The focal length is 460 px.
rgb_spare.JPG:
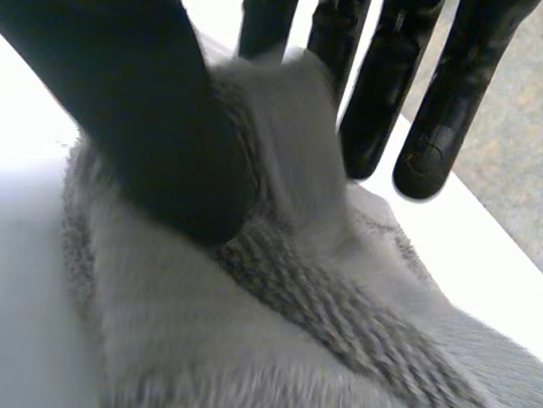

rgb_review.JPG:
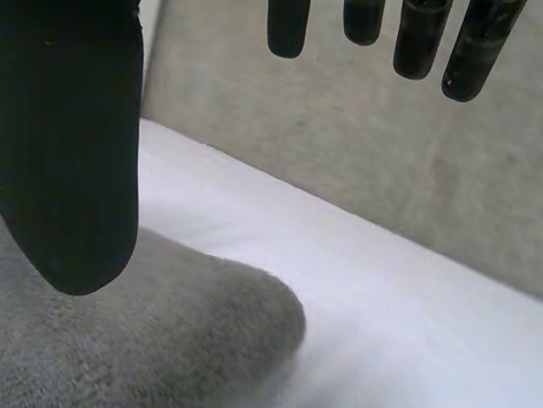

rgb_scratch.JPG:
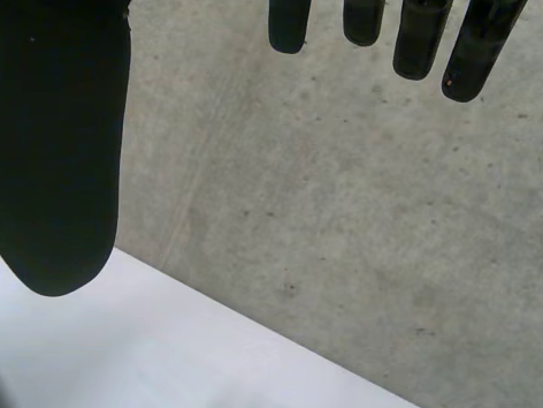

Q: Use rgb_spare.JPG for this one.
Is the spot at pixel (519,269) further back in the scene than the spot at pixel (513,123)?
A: no
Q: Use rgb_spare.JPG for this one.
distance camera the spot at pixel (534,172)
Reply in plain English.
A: Roughly 24.0 inches.
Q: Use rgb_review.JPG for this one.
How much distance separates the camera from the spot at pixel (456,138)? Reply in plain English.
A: Depth: 23.7 inches.
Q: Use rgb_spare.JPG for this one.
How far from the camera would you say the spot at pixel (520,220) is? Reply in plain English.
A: Roughly 24.1 inches from the viewpoint.
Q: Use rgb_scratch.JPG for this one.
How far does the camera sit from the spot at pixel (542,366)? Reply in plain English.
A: 25.3 inches, roughly.
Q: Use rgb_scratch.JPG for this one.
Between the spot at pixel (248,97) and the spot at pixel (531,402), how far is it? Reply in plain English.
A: Estimated: 24.0 inches.
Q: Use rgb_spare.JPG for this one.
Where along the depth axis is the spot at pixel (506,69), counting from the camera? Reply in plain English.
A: Around 26.3 inches.
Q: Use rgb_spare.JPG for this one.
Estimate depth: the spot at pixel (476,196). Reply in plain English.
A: Somewhere near 26.0 inches.
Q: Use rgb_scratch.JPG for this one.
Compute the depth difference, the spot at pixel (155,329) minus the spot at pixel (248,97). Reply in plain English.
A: Looks like -3.8 inches.
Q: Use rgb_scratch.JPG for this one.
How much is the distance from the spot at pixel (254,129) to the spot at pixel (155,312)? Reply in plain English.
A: I'd say 12.0 inches.
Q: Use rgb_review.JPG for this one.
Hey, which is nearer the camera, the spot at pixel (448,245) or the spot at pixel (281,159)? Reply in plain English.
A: Pretty sure it's the spot at pixel (448,245).
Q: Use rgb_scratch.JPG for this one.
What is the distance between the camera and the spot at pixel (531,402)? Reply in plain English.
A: Roughly 25.7 inches from the viewpoint.
